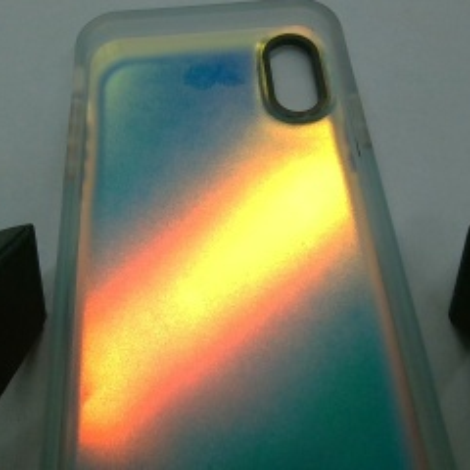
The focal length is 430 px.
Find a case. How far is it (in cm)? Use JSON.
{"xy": [228, 273], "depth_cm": 10.0}
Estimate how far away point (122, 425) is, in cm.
8.7
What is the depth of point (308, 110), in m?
0.12
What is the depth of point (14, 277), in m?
0.07
